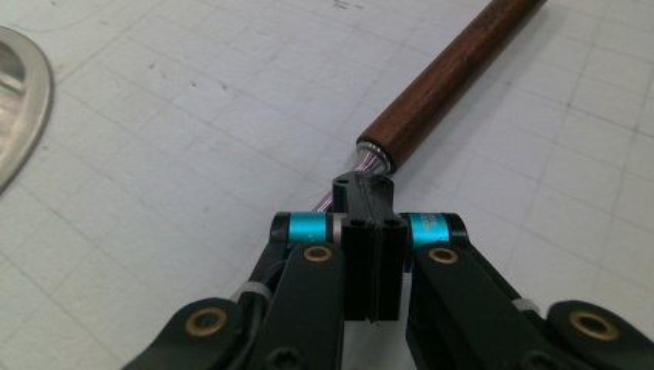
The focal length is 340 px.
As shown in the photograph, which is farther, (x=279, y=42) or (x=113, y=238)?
(x=279, y=42)

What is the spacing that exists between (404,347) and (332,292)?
0.050 meters

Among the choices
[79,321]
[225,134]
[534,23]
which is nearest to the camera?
[79,321]

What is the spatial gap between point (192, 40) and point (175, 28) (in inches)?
0.58

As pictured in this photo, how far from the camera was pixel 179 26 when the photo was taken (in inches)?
6.51

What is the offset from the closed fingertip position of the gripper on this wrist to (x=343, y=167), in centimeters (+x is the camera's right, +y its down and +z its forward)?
(-0.4, -1.4, 0.9)

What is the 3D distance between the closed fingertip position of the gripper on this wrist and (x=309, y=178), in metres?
0.020

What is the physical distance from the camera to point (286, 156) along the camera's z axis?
0.126 meters

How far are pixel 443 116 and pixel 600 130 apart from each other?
59 millimetres

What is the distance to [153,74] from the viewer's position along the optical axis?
0.150 metres

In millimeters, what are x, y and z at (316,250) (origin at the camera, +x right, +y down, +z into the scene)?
(-2, 14, 71)

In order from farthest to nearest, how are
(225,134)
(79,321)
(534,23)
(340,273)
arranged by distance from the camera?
(534,23), (225,134), (79,321), (340,273)

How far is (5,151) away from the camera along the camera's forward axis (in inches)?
5.17

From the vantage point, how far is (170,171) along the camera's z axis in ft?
0.411

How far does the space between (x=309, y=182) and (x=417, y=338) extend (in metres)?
0.065

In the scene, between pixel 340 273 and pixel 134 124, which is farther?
pixel 134 124

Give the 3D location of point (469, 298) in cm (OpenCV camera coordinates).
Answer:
(2.4, 1.9, 5.6)

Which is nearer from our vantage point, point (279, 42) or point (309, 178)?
point (309, 178)

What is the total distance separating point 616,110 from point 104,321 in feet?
0.638

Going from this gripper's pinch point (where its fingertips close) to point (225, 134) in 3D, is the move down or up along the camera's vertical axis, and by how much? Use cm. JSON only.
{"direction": "up", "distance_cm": 2.7}

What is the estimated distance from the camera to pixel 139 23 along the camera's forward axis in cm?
16.8

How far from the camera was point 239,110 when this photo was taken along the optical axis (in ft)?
0.451

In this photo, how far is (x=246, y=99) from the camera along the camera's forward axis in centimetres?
14.0

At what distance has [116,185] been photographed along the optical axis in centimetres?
12.3

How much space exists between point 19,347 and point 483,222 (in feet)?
0.481

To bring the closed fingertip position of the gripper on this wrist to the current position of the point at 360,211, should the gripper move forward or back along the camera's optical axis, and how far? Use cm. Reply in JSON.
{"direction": "back", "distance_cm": 3.4}

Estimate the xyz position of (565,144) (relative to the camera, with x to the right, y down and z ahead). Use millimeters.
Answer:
(88, -15, 122)
